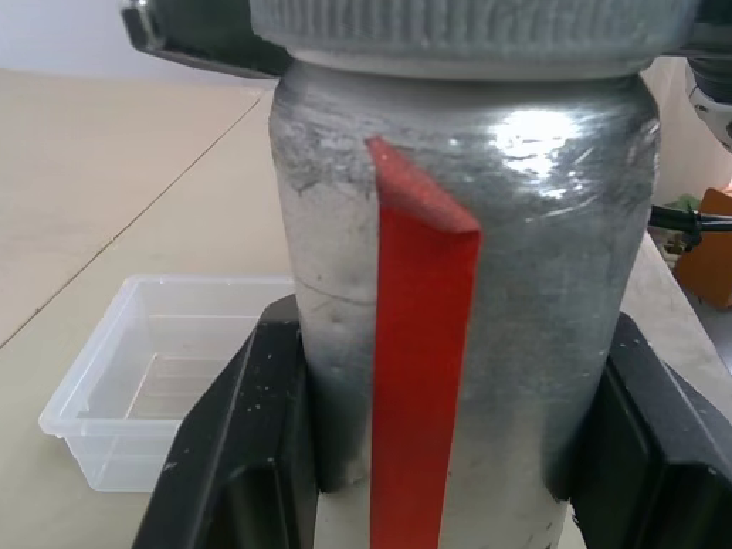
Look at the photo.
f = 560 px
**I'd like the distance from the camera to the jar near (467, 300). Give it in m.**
roughly 0.056 meters

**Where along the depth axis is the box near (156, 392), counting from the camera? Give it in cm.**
roughly 25.9 centimeters

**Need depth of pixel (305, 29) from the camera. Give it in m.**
roughly 0.056 meters

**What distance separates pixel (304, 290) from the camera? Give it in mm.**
roughly 67 millimeters

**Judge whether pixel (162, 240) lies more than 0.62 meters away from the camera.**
no

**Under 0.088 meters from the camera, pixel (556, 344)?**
yes

